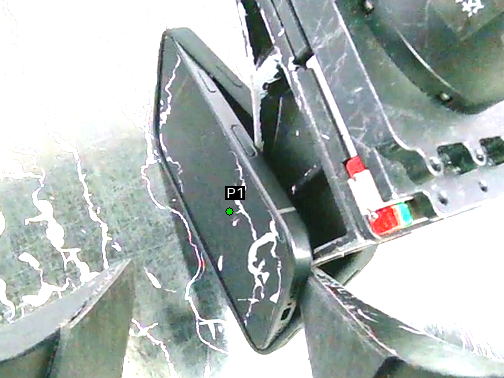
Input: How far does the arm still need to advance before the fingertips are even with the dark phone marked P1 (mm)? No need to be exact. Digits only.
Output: 27
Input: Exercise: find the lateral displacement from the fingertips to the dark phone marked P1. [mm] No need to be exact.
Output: right 3
